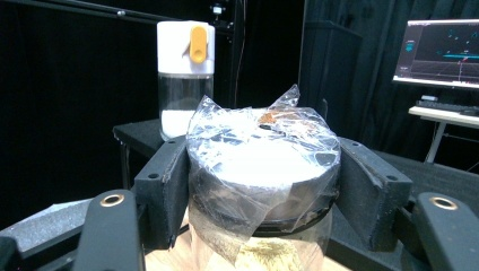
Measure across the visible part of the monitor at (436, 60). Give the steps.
Real size ≈ 36.1 cm
Endpoints: (436, 20), (436, 86)
Apparent size = 86 − 20 = 66 px
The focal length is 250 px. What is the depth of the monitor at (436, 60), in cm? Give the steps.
Distance = focal length × real size ÷ apparent size = 250 × 36.1 ÷ 66 = 136.7 cm
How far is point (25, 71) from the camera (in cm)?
92.6
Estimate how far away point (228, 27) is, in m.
1.370
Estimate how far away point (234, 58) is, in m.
1.452
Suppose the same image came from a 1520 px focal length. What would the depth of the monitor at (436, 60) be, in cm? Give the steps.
Distance = focal length × real size ÷ apparent size = 1520 × 36.1 ÷ 66 = 831.4 cm
